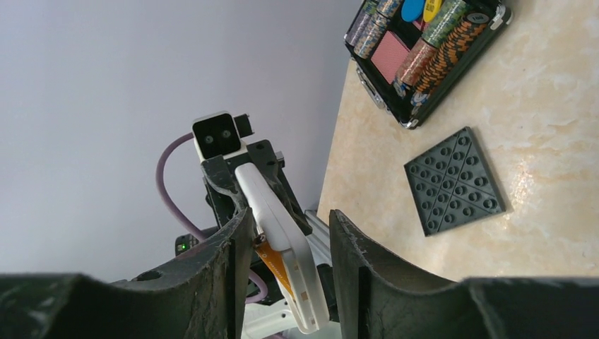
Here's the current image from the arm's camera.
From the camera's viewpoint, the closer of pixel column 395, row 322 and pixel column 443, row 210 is pixel column 395, row 322.
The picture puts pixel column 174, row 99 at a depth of 62.5 cm.
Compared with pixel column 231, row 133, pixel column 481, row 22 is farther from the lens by 9.0 cm.
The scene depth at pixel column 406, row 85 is 51.0 cm.
